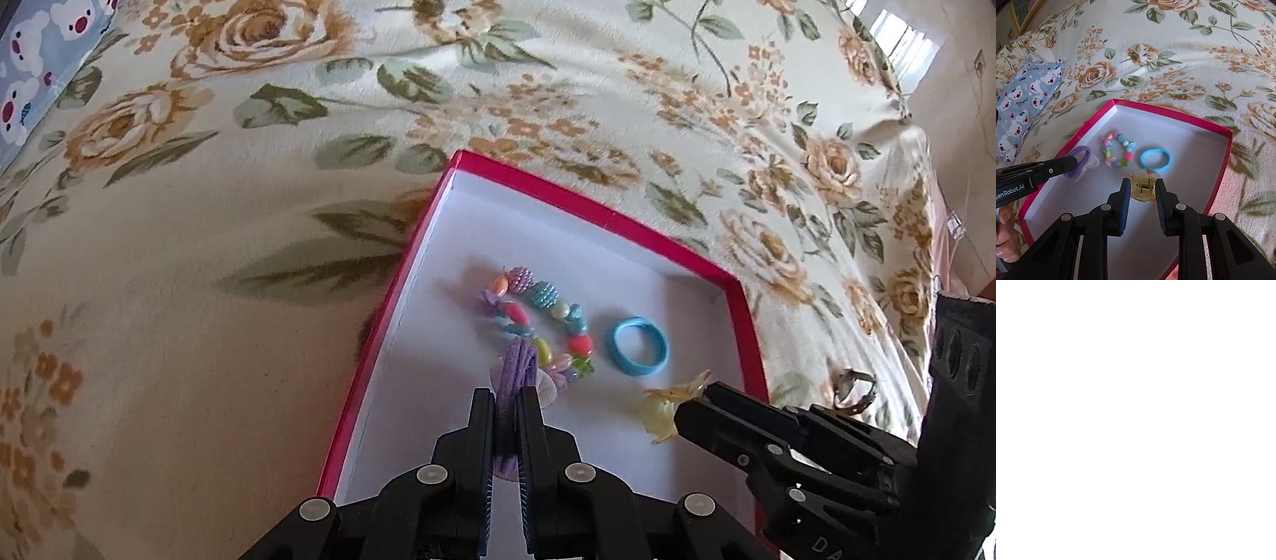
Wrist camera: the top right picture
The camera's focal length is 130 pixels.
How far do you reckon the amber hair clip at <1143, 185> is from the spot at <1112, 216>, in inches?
I'd say 2.3 in.
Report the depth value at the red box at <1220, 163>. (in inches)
5.3 in.
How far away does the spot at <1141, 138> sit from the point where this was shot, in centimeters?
The camera is 19.9 cm from the spot at <1141, 138>.
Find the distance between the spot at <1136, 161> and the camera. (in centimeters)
I'd say 17.6 cm.
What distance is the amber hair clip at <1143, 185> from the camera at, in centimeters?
The amber hair clip at <1143, 185> sits about 12.5 cm away.
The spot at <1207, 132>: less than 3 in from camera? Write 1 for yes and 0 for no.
0
